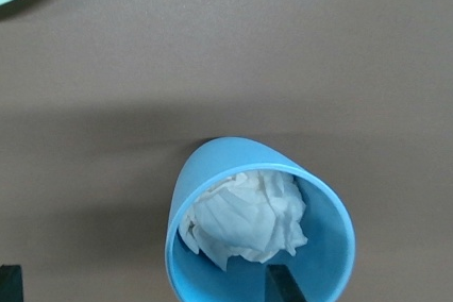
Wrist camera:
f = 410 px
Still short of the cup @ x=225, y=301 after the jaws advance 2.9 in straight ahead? no
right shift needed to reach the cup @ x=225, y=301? yes
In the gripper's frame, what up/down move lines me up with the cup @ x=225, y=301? down 1.1 in
